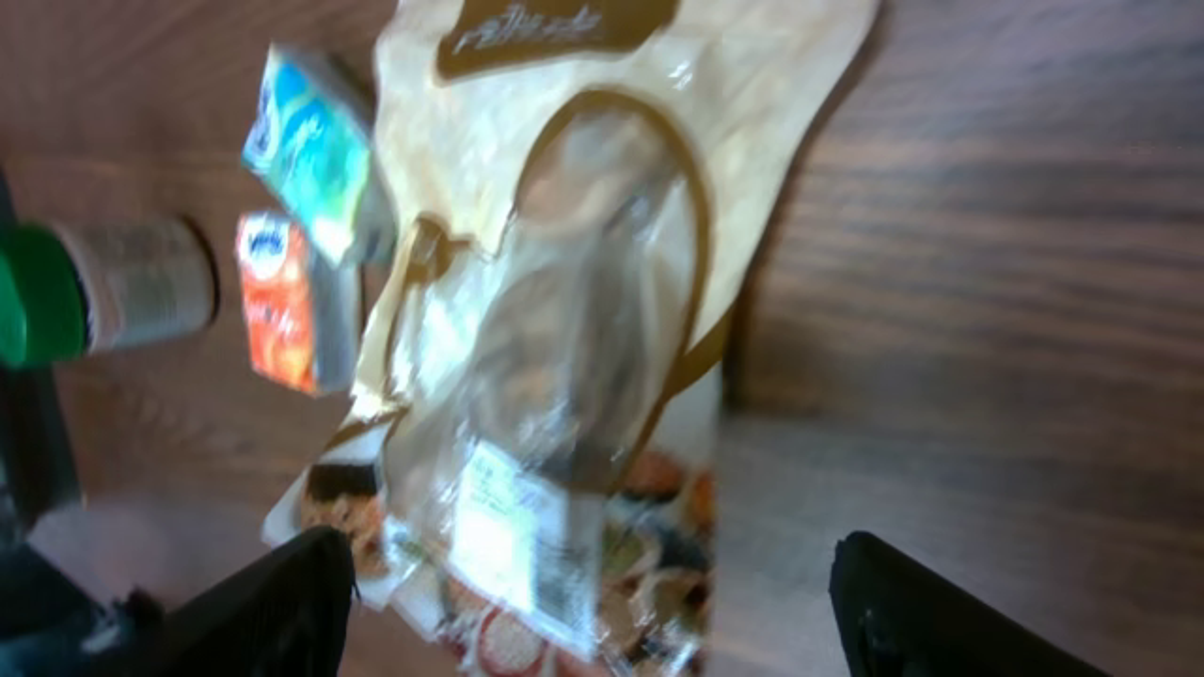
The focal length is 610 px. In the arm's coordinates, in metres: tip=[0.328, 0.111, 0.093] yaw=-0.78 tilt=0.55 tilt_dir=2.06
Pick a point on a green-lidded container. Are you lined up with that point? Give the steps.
Green-lidded container: pixel (44, 303)
Going straight down, the gripper lands at: (773, 376)
Offset right in the image ≈ -0.305 m
Offset up in the image ≈ -0.002 m
Image right, in the arm's axes = (cos(yaw), sin(yaw)) = (cos(-0.78), sin(-0.78)) = (0.711, -0.703)
Image up, in the arm's axes = (-sin(yaw), cos(yaw)) = (0.703, 0.711)
Move = offset right × image right + offset up × image up = -0.305 × (0.711, -0.703) + (-0.002) × (0.703, 0.711) = (-0.218, 0.213) m
Target = tip + move = (0.328, 0.111) + (-0.218, 0.213) = (0.110, 0.324) m
Distance to move = √((-0.218)² + 0.213²) = 0.305 m
Lined up (within 0.02 m)? 0.305 ≥ 0.02, so no
